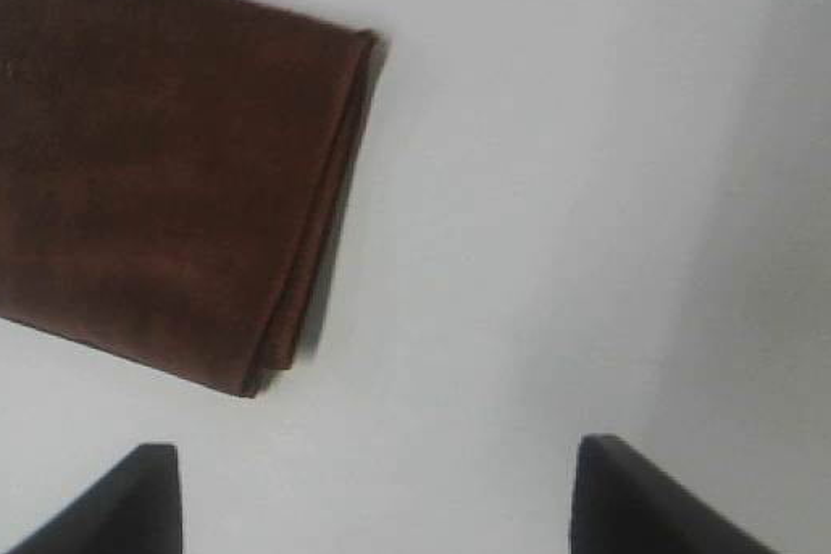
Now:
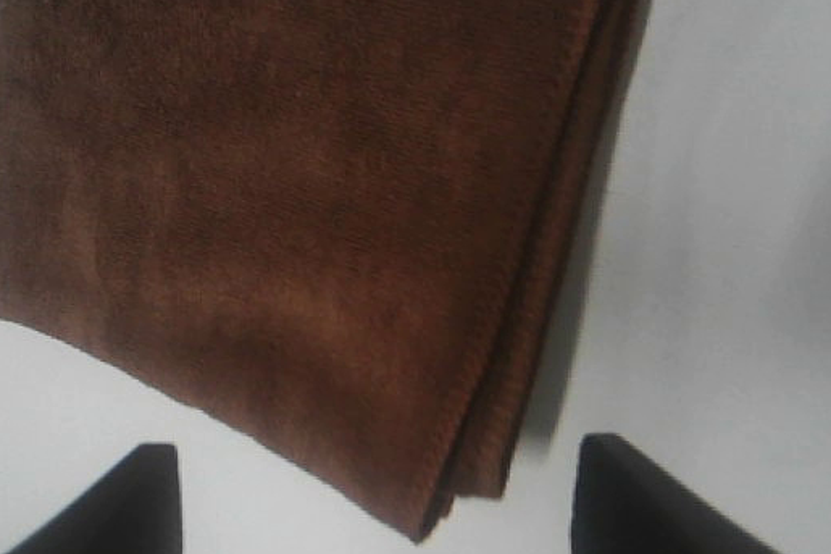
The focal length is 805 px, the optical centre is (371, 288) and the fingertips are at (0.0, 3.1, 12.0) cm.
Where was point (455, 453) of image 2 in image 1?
[264, 339]
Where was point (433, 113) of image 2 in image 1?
[258, 153]
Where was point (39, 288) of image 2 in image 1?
out of view
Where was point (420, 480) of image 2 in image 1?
[243, 354]
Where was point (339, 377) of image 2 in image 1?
[191, 305]
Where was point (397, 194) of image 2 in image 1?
[235, 197]
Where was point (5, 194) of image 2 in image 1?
out of view
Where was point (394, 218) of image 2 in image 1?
[232, 210]
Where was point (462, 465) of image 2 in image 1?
[268, 347]
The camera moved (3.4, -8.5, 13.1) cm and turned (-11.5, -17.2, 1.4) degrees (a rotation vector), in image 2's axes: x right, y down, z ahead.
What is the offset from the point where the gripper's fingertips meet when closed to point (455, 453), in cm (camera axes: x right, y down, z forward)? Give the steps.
Same point in image 1: (264, 339)
Lens distortion: small
Without the rotation = (264, 339) rotated by (11.5, 17.2, -1.4) degrees = (508, 175)
Parallax in y = 175 - 453 = -278 px
Pixels from centre = 175 - 288 = -113 px
Depth = (focal length · move down - pixels from centre · move ahead) / parallax = (805 · (-8.5) - (-113) · 13.1) / (-278) = (-6842.5 - (-1480.3)) / (-278) = -5362.2 / (-278) = 19.3 cm
Right of the camera = (x - centre x) · depth / focal length = (455 - 371) · 19.3 / 805 = 2.0 cm
Down from the camera = (y - centre y) · depth / focal length = (453 - 288) · 19.3 / 805 = 4.0 cm
Offset = (right, down, depth) - fingertips = (2.0, 4.0, 19.3) - (0.0, 3.1, 12.0) = (2.0, 0.9, 7.3) cm
Between the fingers? no
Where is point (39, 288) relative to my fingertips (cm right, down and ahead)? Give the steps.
Same point in image 1: out of view, so can't triangulate
Depth ≈ 25.2 cm
Right of the camera = (x - centre x) · depth / focal length = (39 - 371) · 25.2 / 805 = -10.4 cm
Down from the camera = (y - centre y) · depth / focal length = (288 - 288) · 25.2 / 805 = 0.0 cm
Offset = (right, down, depth) - fingertips = (-10.4, 0.0, 25.2) - (0.0, 3.1, 12.0) = (-10.4, -3.1, 13.2) cm
Between the fingers? no
